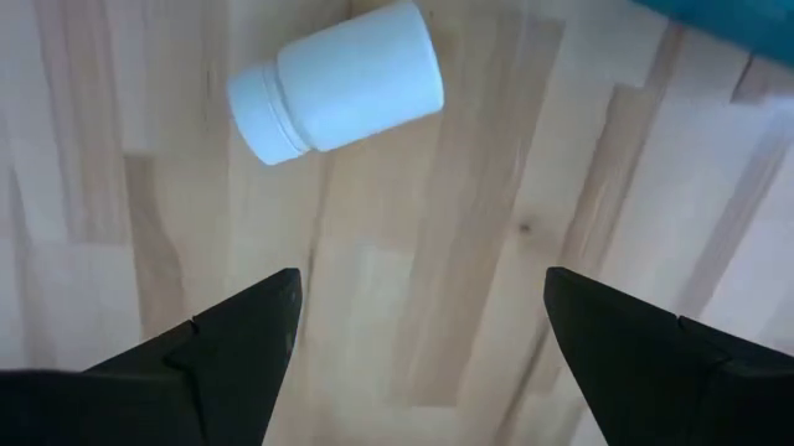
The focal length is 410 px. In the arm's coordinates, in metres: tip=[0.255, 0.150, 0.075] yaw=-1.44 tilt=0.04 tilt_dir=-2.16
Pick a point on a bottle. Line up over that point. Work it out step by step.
Bottle: at (349, 84)
Spot straight below the gripper: (410, 188)
Offset right in the picture ≈ -0.024 m
Offset up in the picture ≈ 0.051 m
Picture right, in the arm's axes = (cos(yaw), sin(yaw)) = (cos(-1.44), sin(-1.44)) = (0.130, -0.991)
Picture up, in the arm's axes = (-sin(yaw), cos(yaw)) = (0.991, 0.130)
Move = offset right · picture right + offset up · picture up = -0.024 · (0.130, -0.991) + 0.051 · (0.991, 0.130) = (0.047, 0.030) m
New position = tip + move = (0.255, 0.150) + (0.047, 0.030) = (0.302, 0.180) m
Distance to move = √(0.047² + 0.030²) = 0.056 m
Lined up before the move (within 0.02 m)? 0.056 ≥ 0.02, so no
